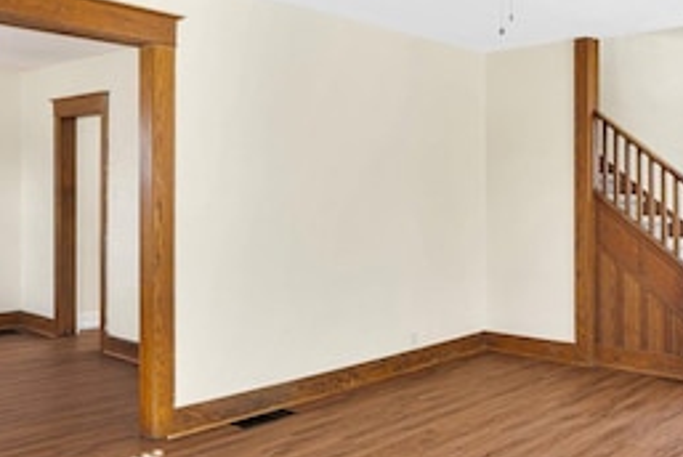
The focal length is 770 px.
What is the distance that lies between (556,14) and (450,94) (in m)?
1.32

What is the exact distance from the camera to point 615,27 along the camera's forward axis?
5.56 m

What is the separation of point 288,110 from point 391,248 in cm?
140

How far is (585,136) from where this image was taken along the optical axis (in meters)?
5.91

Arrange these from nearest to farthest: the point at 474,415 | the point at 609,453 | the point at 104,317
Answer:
the point at 609,453 < the point at 474,415 < the point at 104,317

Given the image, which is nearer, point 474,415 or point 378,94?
point 474,415

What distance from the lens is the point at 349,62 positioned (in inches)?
219

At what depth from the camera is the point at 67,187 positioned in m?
7.89

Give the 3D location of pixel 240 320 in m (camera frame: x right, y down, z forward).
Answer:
(-0.60, 0.57, 4.93)

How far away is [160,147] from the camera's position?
178 inches

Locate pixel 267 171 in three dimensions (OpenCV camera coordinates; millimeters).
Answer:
(-451, -373, 5070)

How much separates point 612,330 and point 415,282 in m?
1.60

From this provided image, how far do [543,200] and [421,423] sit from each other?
2.47 meters

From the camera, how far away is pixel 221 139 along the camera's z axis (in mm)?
4834

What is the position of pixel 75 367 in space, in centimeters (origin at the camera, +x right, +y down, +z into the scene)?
(-208, 111, 650)

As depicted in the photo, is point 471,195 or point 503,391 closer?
point 503,391

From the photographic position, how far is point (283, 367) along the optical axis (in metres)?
5.15

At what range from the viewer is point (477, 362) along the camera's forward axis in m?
6.22

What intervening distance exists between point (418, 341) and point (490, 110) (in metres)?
2.14

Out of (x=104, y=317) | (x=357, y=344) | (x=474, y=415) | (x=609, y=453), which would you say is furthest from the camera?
(x=104, y=317)

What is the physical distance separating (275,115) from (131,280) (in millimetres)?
2373

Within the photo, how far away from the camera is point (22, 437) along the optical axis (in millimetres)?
4698

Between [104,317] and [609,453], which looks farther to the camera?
[104,317]
